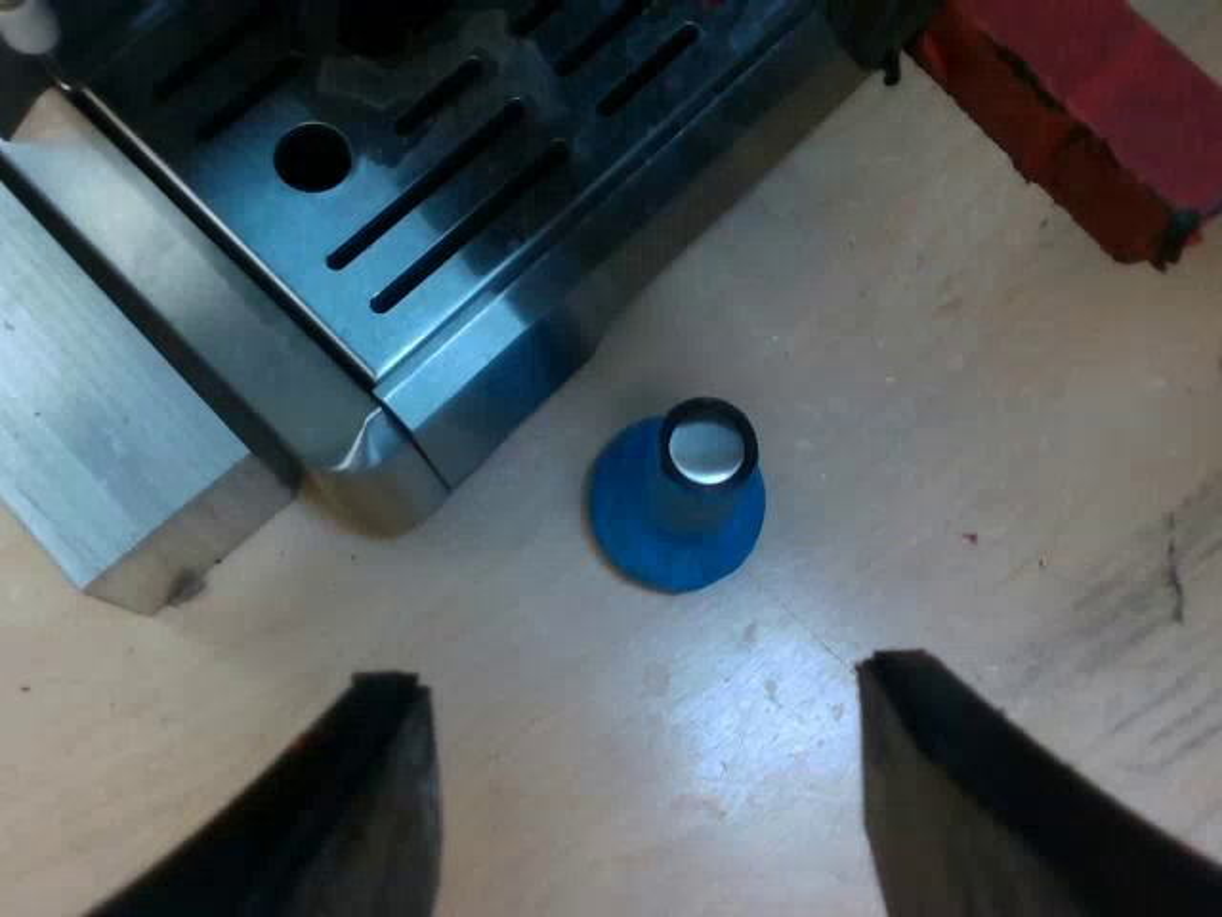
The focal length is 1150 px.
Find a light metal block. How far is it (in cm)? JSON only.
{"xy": [115, 440], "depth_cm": 27.9}
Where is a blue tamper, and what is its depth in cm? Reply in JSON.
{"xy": [678, 501], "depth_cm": 27.9}
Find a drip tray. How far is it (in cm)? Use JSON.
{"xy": [440, 211], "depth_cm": 29.3}
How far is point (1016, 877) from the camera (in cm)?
8.0
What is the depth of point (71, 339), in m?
0.284
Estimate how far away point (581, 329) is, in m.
0.318
